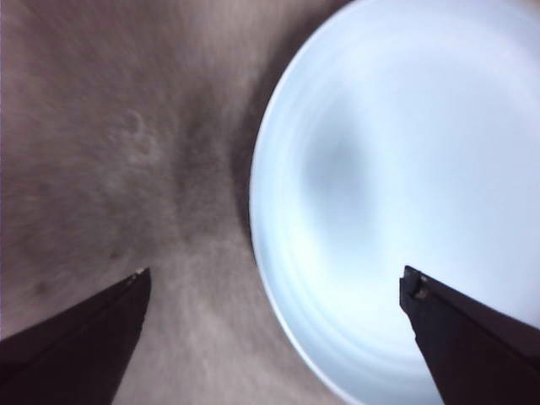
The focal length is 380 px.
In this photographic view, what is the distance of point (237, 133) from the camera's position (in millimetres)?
179

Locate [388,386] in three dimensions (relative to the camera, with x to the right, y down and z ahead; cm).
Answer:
(5.0, 8.2, 17.3)

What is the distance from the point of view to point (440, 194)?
7.82 inches

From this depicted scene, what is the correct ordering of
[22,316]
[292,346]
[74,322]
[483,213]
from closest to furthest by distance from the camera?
[74,322], [22,316], [292,346], [483,213]

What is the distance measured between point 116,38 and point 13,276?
10.9 cm

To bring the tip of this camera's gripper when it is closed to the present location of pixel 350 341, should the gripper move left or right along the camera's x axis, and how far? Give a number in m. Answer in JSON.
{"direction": "right", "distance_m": 0.035}

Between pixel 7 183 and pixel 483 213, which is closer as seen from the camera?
pixel 7 183

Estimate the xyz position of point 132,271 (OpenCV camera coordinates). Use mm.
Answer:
(-62, 29, 165)

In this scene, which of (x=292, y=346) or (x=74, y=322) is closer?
(x=74, y=322)

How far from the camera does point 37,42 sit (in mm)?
161

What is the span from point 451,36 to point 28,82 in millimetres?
200

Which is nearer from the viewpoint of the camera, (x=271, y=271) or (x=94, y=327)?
(x=94, y=327)

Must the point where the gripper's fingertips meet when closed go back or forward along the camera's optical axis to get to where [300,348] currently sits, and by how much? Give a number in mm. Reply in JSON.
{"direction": "forward", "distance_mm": 24}

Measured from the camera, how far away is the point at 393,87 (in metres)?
0.193

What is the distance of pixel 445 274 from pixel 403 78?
0.335 feet

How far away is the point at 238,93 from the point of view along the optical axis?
0.181 m

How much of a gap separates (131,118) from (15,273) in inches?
3.10

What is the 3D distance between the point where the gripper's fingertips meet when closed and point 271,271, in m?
0.027

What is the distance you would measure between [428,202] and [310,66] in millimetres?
91

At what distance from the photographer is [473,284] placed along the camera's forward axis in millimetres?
201

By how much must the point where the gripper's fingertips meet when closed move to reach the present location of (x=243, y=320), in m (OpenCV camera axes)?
(-0.015, 0.027, 0.043)

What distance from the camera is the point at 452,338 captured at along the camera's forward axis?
0.338ft

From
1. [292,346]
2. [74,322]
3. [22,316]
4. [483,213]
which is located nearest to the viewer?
[74,322]

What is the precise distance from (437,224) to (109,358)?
16.1cm

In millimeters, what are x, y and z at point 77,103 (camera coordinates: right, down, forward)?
(-85, -42, 164)

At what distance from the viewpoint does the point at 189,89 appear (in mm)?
175

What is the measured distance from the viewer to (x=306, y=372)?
181mm
